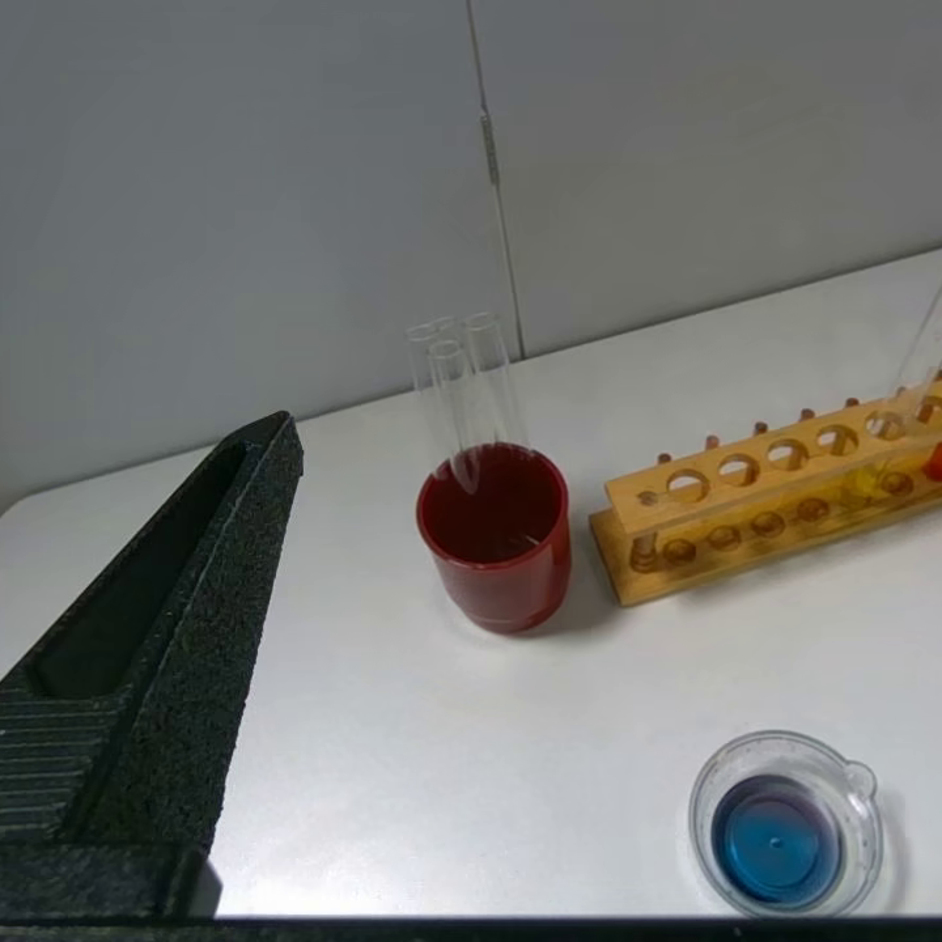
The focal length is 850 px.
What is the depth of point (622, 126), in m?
0.52
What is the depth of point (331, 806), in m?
0.46
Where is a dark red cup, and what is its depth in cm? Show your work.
Location: (497, 527)
Edge pixels: (467, 451), (543, 621)
Size in pixels = sqrt((543 - 467)**2 + (621 - 451)**2) = 186 px
Actual size ~ 10.9 cm
Distance = focal length * actual size / size in pixels = 850 * 10.9 / 186 = 49.8 cm
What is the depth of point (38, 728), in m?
0.07
